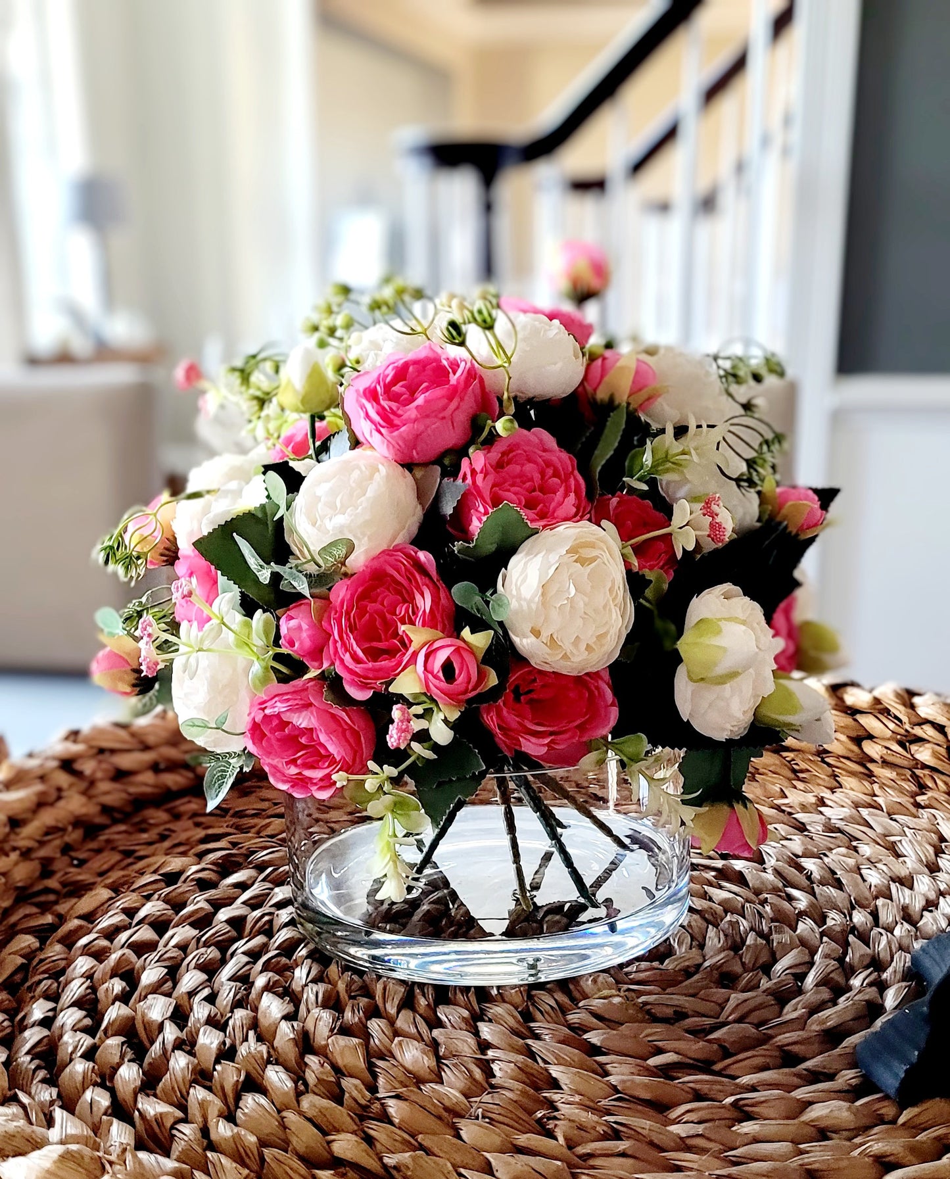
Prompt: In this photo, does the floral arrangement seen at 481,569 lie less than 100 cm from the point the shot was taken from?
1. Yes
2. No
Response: 1

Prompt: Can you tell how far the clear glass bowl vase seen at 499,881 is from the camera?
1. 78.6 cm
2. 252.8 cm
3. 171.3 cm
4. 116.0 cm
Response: 1

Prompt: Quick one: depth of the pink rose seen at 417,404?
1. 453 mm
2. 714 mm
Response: 2

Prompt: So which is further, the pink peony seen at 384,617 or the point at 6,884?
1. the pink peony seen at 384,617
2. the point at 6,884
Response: 2

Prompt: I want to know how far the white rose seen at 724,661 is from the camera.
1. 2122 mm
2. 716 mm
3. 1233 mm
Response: 2

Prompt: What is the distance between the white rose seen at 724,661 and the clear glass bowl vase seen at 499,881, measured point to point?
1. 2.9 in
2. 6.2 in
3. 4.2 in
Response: 2

